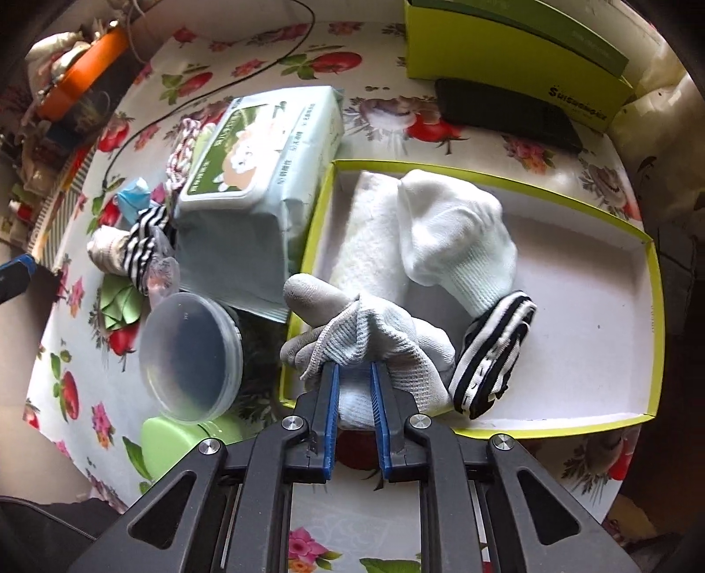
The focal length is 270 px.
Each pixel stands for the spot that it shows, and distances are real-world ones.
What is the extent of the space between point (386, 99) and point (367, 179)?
0.451ft

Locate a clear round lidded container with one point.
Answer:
[190, 353]

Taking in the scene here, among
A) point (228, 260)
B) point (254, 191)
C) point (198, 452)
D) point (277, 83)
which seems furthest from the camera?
point (277, 83)

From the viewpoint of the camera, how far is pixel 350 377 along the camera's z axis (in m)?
0.11

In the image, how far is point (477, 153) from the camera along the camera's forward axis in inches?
7.48

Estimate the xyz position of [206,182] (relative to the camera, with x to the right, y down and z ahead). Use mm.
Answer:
(-84, -68, 131)

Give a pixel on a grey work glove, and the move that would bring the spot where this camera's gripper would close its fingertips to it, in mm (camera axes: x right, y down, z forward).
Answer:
(353,326), offset (-1, -25, -15)

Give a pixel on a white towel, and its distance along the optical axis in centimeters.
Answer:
(366,247), 15.1 centimeters

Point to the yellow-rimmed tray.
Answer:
(652, 309)

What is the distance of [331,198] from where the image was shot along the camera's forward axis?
0.16 metres

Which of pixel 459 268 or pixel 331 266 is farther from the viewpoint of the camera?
pixel 331 266

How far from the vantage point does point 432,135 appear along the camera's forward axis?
0.20 meters

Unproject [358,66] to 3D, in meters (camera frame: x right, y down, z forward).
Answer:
(0.007, -0.279, 0.236)

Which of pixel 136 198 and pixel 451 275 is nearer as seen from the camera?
pixel 451 275

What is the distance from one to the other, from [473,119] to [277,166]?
0.620 feet

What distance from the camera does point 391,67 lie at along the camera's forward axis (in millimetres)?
231

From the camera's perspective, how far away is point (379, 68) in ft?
0.76

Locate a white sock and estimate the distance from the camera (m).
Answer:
(458, 234), 0.123 m

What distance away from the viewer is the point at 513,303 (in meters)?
0.12

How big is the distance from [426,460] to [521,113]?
30.6 cm

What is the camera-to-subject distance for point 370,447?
0.15 metres

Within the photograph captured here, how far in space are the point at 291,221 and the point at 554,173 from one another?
23.6 centimetres

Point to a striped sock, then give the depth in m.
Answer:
(494, 357), 0.117 m
